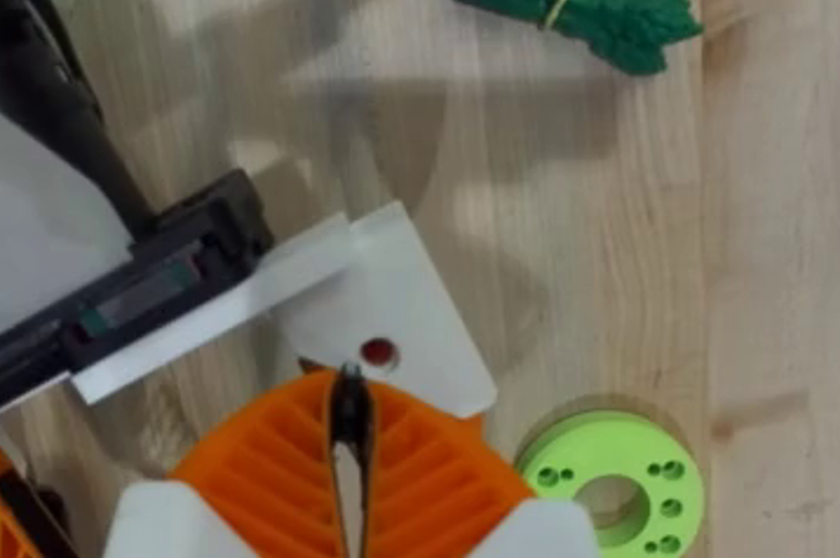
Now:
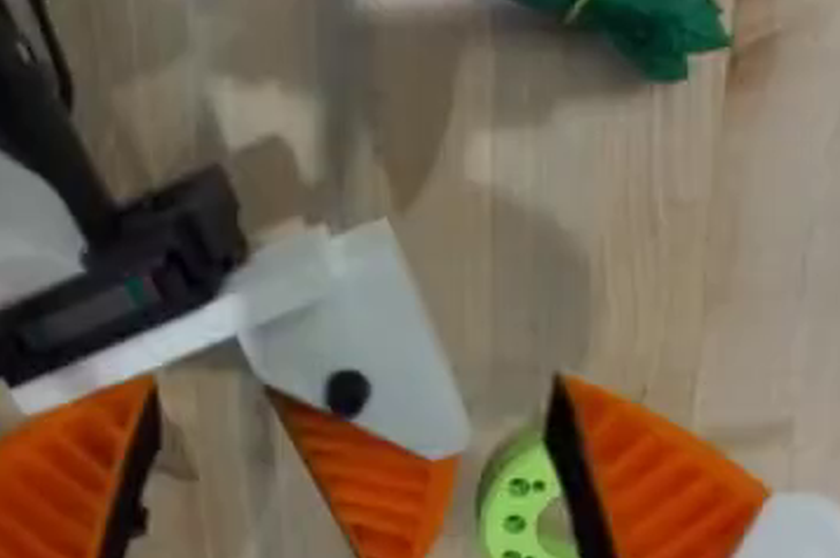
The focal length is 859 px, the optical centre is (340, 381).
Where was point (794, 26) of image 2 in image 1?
[760, 11]
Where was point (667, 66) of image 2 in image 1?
[645, 59]
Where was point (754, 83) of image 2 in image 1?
[728, 66]
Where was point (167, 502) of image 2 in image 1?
hidden
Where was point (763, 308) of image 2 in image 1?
[764, 280]
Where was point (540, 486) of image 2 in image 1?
[569, 475]
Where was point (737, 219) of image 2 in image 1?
[729, 197]
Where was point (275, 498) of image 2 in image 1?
hidden
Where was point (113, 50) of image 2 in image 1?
[126, 92]
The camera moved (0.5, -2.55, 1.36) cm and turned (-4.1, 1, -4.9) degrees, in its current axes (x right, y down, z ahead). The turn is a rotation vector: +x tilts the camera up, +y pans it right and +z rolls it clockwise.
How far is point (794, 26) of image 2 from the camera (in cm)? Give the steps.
Match in image 1: (760, 11)
Lens distortion: small
Without the rotation = (760, 11) rotated by (4.1, -1, 4.9) degrees = (788, -22)
Disparity in y = -22 − 26 = -48 px
Pixels from centre = -22 − 381 = -403 px
Depth = (focal length × move down − pixels from centre × move ahead) / disparity = (859 × (-2.55) − (-403) × 1.36) / (-48) = (-2190.45 − (-548.08)) / (-48) = -1642.37 / (-48) = 34.2 cm
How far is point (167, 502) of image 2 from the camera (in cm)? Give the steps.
Match in image 1: hidden, so can't triangulate
Depth by eye ≈ 42.7 cm
